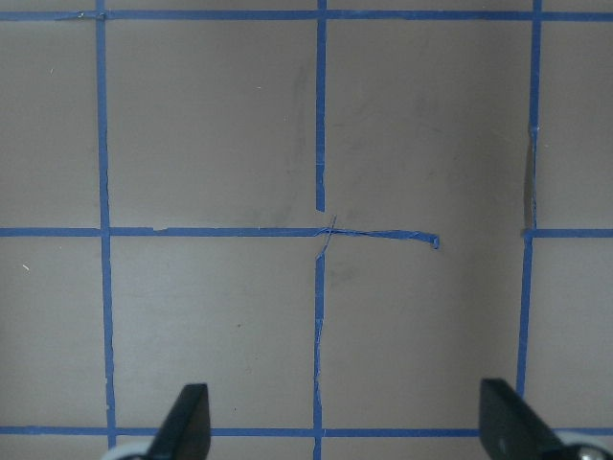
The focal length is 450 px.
the spot at (57, 68) distance from lens:
48.7 centimeters.
distance from camera to the spot at (326, 118):
49.1 centimeters.
depth of the spot at (567, 168):
49.6 centimeters.
measured depth of the spot at (198, 73):
48.6 centimeters.
the spot at (418, 247) depth value:
50.5 centimeters.
point-to-point distance the spot at (326, 118)–the spot at (567, 168):
27.6 centimeters.
the spot at (484, 39) camera distance:
48.2 centimeters.
